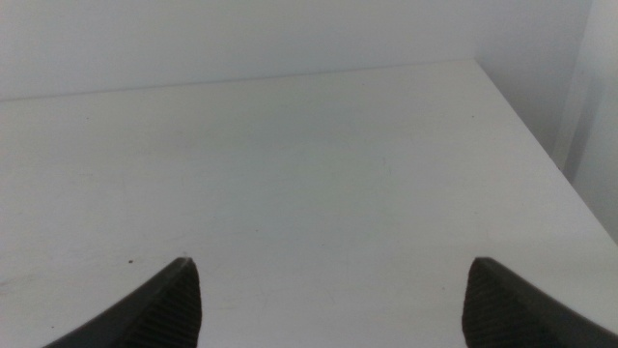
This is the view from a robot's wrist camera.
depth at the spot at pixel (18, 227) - 15.5 in.
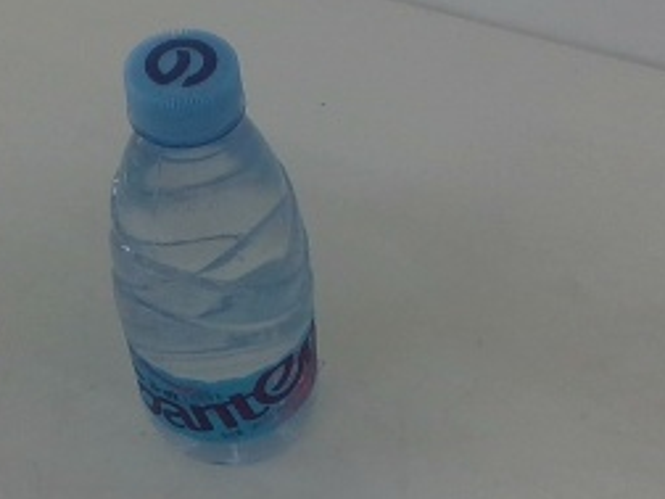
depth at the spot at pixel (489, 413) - 17.9 in.
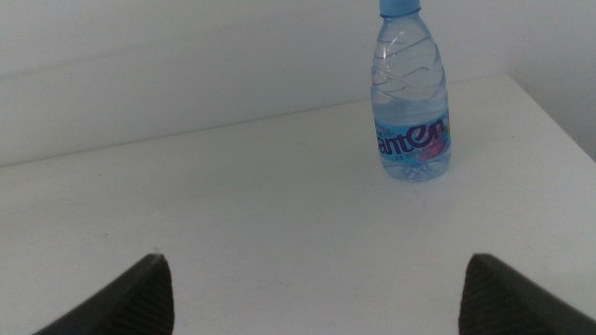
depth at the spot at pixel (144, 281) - 3.9 in.
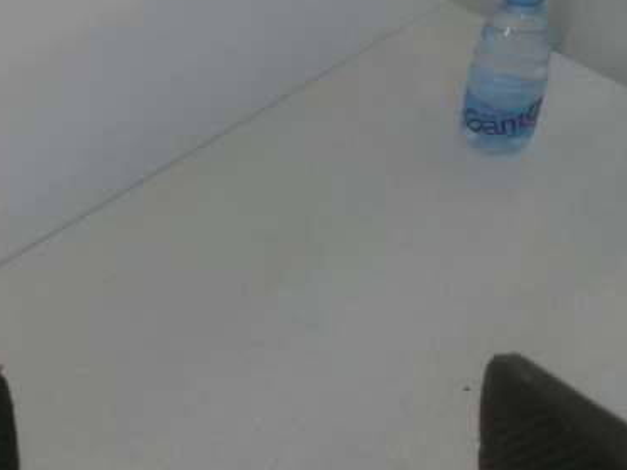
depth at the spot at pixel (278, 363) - 23.4 in.
